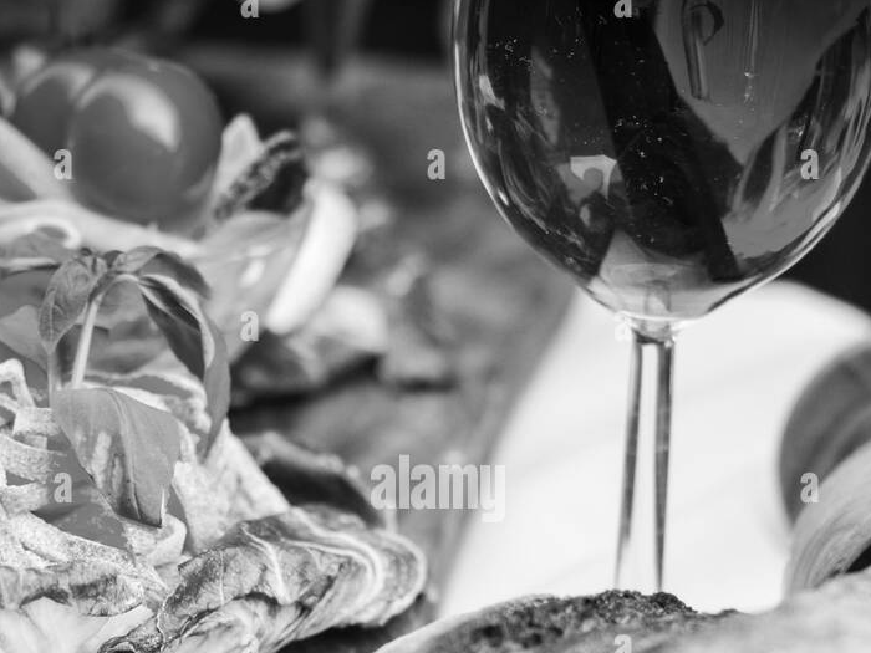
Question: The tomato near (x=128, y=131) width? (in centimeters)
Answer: 4.9

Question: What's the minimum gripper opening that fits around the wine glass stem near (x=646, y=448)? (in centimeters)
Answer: 0.8

